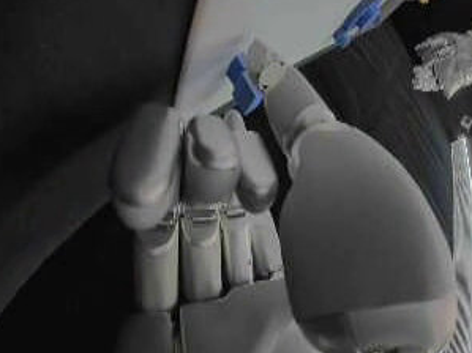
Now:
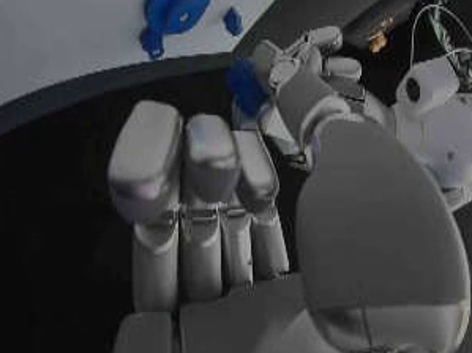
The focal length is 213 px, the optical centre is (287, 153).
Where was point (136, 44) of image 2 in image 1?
[328, 37]
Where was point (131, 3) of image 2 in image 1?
[346, 13]
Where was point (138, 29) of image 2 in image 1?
[337, 27]
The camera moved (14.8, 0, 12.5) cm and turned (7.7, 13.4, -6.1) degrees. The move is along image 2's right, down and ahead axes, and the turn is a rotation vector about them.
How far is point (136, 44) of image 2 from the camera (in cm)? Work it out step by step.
Same point in image 1: (328, 37)
Lens distortion: too large to triangulate
Depth ≈ 16.6 cm
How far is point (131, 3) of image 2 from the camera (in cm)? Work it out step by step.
Same point in image 1: (346, 13)
Lens distortion: too large to triangulate
Depth ≈ 12.5 cm
